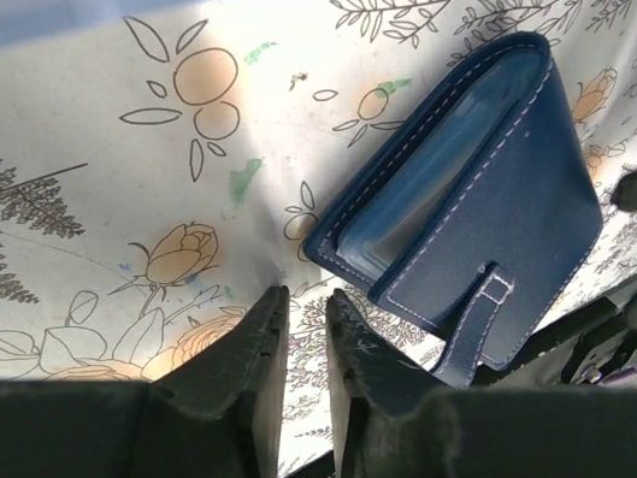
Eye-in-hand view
Operator: does point <296, 294> exceed 30 centimeters in distance from the camera
Format: JSON
Robot: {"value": false}
Operator: Pick the farther one: point <33, 140> or point <440, 25>. Format: JSON
Robot: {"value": "point <440, 25>"}
Operator: how far away is point <296, 294> from point <353, 217>
Give it in centimetres. Format: JSON
Robot: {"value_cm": 3.3}
Operator: From where the camera is, is point <583, 202> the more distant one compared to point <353, 217>? Format: JSON
Robot: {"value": true}
Operator: Would you say point <319, 399> or point <526, 65> is farther from the camera? Format: JSON
Robot: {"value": "point <319, 399>"}
Operator: Kindly provide the distance between point <526, 65> and point <319, 399>. Give it in centimetres. Format: JSON
Robot: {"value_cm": 14.2}
